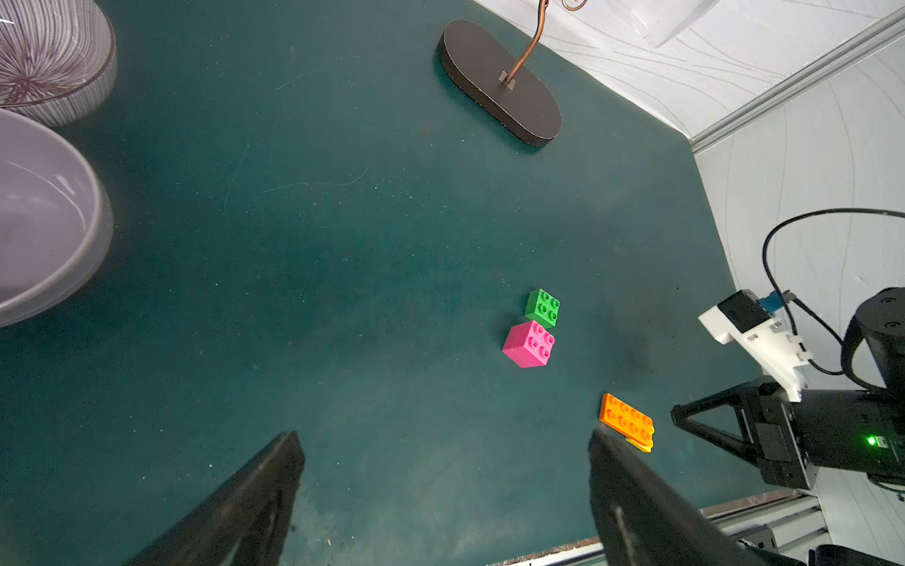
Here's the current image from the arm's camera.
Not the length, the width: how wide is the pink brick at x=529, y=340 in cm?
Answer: 4.5 cm
